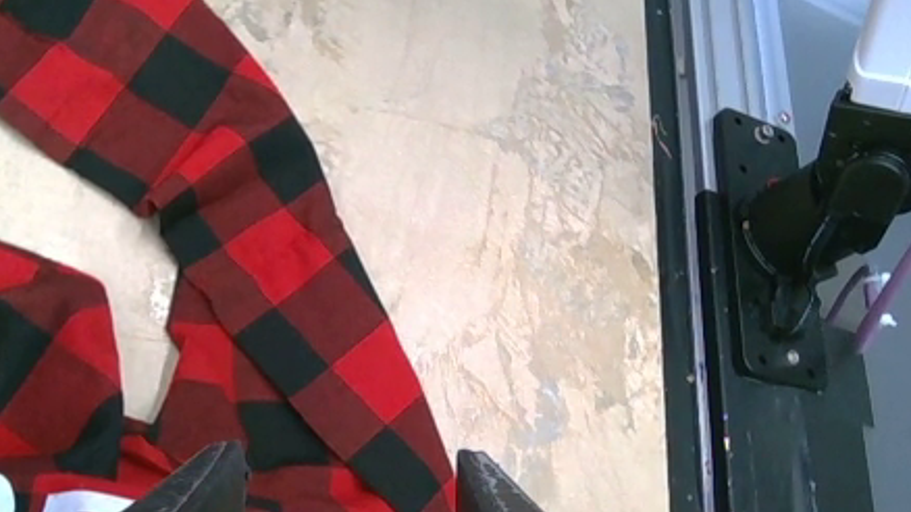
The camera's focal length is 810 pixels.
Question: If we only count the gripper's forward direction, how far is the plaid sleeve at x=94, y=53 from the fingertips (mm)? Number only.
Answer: 281

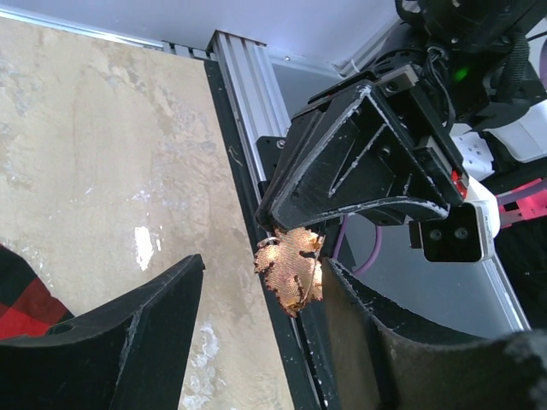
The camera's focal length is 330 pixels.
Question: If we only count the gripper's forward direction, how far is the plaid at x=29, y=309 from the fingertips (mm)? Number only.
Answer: 38

